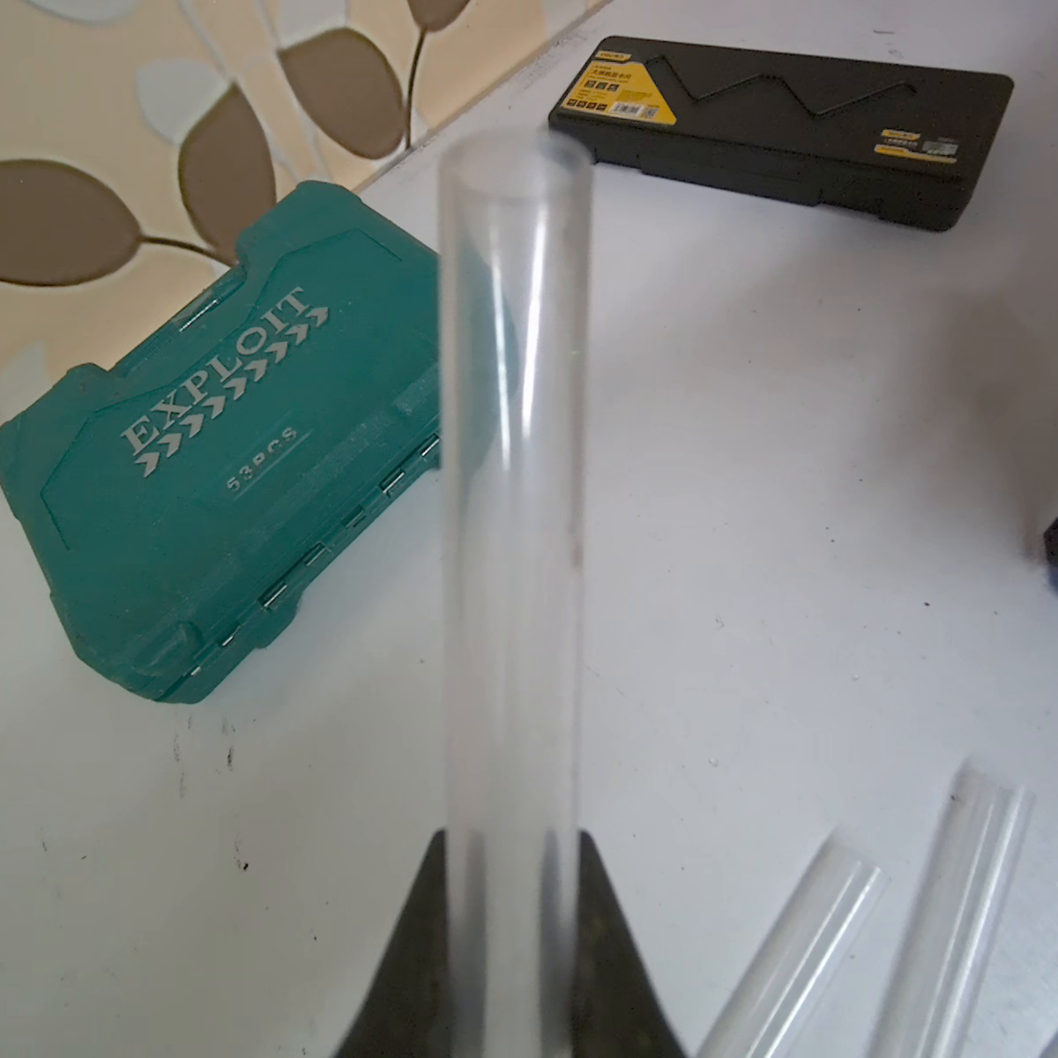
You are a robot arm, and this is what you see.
Input: Is the claim 'the bare tube at (958, 909) is not on the right side of the photo' correct?
Output: no
Input: With sorted(objs, key=lambda o: -o.x), would the black case at (811, 130) appear after or before a detection at the image's centre column?
Output: before
